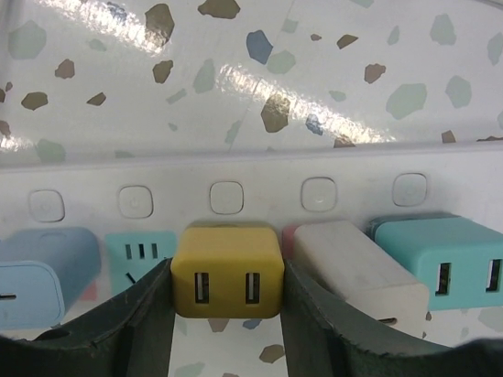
Please tell me the depth of the teal charger located at (449, 261) as seen from the camera. Measure in cm. Number only.

12.5

check: width of the yellow plug < 2 cm? Reply YES or NO.

NO

camera to the white power strip distance pls
Measure in cm. Number only.

16.1

What's the straight distance from the cream charger located at (355, 274) over to the blue charger located at (16, 280) in cm? Number only.

12.1

